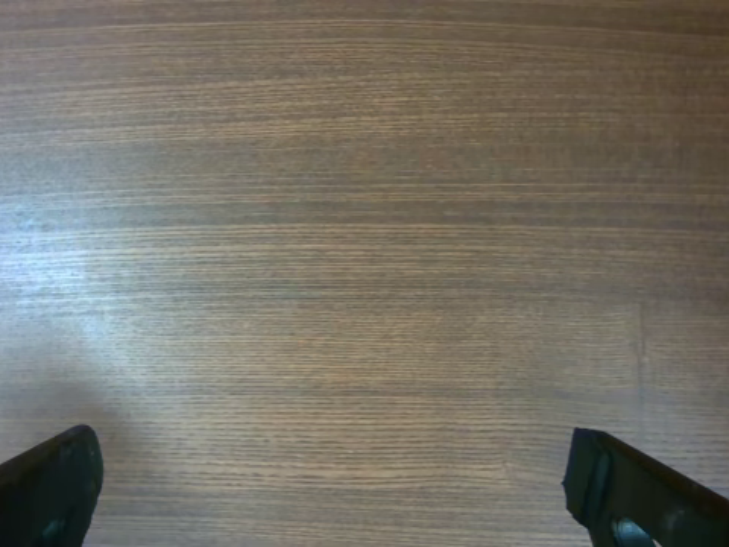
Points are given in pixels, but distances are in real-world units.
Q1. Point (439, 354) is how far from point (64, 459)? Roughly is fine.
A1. 9 inches

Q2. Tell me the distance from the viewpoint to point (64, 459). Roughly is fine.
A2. 3 inches

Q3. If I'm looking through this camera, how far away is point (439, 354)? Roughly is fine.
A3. 11 inches

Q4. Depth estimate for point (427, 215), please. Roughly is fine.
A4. 12 inches

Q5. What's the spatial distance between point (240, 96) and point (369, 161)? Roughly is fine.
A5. 4 inches

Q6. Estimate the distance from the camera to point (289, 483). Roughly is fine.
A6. 11 inches

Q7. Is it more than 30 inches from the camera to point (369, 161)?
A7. no

